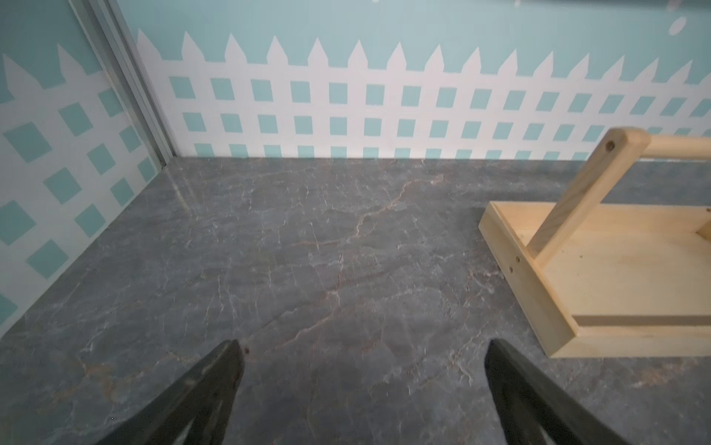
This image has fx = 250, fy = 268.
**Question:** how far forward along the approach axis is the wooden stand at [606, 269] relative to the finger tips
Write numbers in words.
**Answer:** One hundred fifty-five millimetres.

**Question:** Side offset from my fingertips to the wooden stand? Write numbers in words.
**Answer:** Right: two hundred seventy-two millimetres.

